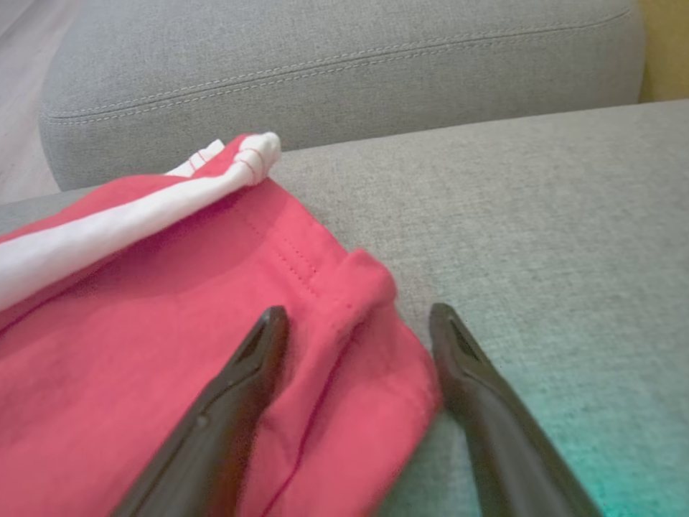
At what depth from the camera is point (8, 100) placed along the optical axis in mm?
1045

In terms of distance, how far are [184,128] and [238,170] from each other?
0.21 m

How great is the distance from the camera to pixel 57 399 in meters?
0.09

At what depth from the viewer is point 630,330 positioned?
9.0 centimetres

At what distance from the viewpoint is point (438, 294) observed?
0.10 m

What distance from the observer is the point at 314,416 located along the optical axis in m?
0.08

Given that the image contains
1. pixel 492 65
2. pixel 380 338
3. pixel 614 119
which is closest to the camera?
pixel 380 338

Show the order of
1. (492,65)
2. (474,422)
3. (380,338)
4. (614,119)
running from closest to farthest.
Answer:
(474,422) < (380,338) < (614,119) < (492,65)

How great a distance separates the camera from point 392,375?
88 mm

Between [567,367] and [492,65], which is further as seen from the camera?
[492,65]

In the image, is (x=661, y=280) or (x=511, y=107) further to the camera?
(x=511, y=107)

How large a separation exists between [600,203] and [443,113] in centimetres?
20.8

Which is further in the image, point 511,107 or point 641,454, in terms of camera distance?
point 511,107

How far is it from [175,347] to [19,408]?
4.1 cm

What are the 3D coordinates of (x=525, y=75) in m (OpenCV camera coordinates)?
(0.150, -0.151, 0.299)

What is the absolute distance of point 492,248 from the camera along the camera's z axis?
11.3 cm

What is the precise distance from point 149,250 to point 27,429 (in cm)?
5.9

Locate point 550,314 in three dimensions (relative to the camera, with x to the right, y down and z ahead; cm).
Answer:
(5.7, 1.5, 9.5)

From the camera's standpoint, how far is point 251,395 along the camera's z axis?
7.7 centimetres

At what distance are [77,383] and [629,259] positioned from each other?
16.3 centimetres

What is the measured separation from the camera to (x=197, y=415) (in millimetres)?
69

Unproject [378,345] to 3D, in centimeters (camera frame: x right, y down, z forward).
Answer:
(0.9, 2.3, 9.2)

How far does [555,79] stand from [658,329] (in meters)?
0.29
